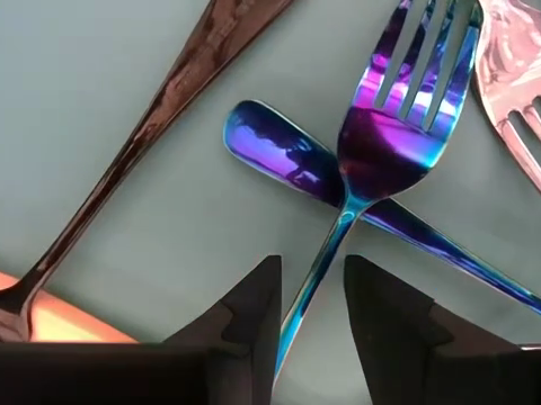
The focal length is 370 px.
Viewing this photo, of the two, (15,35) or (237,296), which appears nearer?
(237,296)

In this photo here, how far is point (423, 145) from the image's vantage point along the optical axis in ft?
0.265

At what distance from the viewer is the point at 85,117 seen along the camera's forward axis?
0.108 m

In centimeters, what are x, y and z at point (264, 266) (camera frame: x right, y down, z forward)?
(-0.2, 1.7, 9.5)

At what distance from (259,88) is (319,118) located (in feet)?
0.059

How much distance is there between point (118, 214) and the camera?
0.372 feet

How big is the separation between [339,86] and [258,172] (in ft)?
0.105

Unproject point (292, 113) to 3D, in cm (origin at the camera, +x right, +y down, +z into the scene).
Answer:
(0.6, -2.4, 9.9)

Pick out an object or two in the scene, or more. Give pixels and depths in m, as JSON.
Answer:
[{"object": "pale silver fork", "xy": [528, 70], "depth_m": 0.086}, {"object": "iridescent fork", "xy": [382, 153], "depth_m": 0.083}, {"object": "dark spoon", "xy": [129, 158], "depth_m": 0.107}, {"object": "iridescent spoon", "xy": [286, 152], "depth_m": 0.096}]

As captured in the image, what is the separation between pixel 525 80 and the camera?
87 millimetres

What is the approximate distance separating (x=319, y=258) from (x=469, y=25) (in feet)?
0.223

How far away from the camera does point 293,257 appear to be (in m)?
0.107

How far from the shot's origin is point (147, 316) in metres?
0.119

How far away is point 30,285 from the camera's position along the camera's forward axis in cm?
11.7

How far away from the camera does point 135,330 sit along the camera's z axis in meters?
0.121

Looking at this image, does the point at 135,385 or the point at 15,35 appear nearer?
the point at 135,385

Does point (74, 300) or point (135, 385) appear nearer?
point (135, 385)

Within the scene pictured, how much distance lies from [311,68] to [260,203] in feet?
0.129
